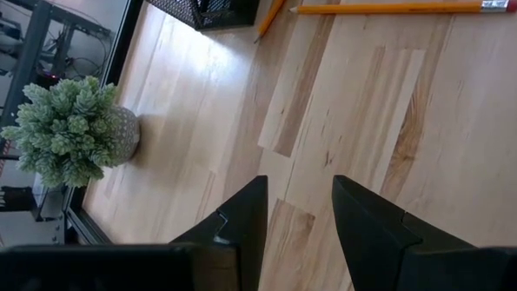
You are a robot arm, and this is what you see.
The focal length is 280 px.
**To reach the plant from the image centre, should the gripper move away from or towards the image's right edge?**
away from

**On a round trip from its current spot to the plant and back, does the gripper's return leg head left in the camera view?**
no

